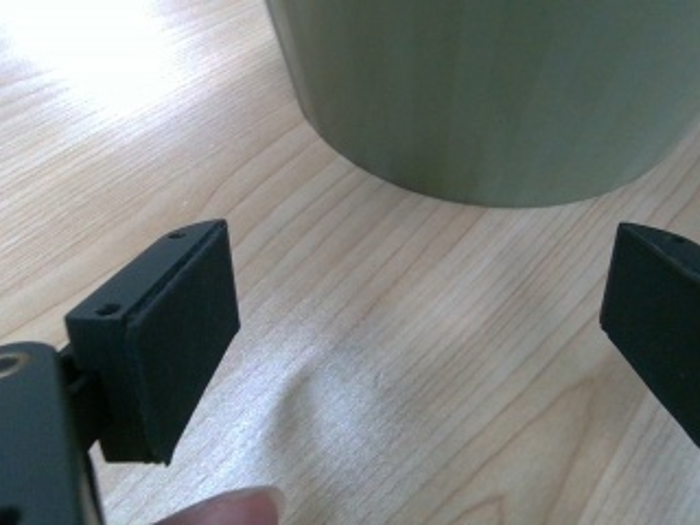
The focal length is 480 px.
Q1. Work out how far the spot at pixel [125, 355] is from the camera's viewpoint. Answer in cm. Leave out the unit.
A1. 7.1

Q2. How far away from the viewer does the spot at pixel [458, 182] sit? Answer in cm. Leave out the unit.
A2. 14.6

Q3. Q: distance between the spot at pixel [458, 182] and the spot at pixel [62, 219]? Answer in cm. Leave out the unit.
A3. 13.1

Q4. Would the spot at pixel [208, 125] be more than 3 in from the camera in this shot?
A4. yes

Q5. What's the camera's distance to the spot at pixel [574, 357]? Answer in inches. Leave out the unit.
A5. 5.0

